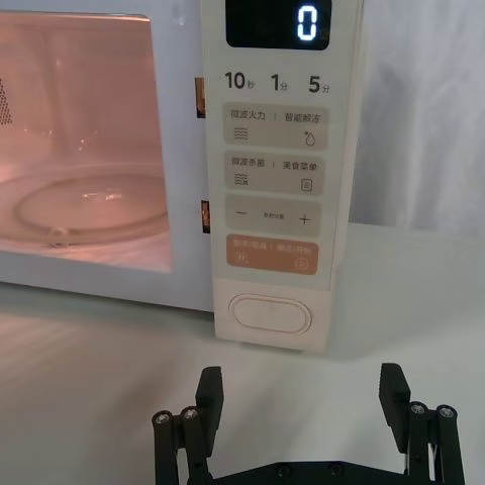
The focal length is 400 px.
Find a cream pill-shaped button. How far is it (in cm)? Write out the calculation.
Location: (268, 313)
Edges: (229, 308), (311, 319)
Size in the image = √((311 - 229)² + (319 - 308)²) = 83 px
Real size ≈ 5.7 cm
Depth = focal length · real size / size in the image = 400 · 5.7 / 83 = 27.5 cm
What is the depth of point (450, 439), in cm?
13.8
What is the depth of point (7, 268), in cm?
33.7
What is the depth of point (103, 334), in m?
0.309
